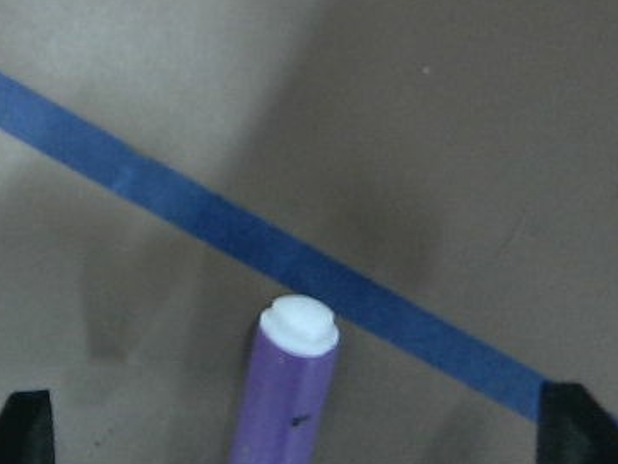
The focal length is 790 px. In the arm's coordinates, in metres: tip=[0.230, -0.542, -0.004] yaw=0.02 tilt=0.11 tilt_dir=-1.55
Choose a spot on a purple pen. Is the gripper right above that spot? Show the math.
Purple pen: at (279, 434)
Spot straight below the gripper: (290, 404)
Gap right in the image: about -0.003 m
Gap up in the image: about -0.001 m
Image right, in the arm's axes = (cos(yaw), sin(yaw)) = (cos(0.02), sin(0.02)) = (1.000, 0.020)
Image up, in the arm's axes = (-sin(yaw), cos(yaw)) = (-0.020, 1.000)
Move = gap right * image right + gap up * image up = -0.003 * (1.000, 0.020) + (-0.001) * (-0.020, 1.000) = (-0.003, -0.001) m
New position = tip + move = (0.230, -0.542) + (-0.003, -0.001) = (0.227, -0.543) m
Length of the move = sqrt((-0.003)^2 + (-0.001)^2) = 0.003 m
Lined up (within 0.02 m)? 0.003 < 0.02, so yes
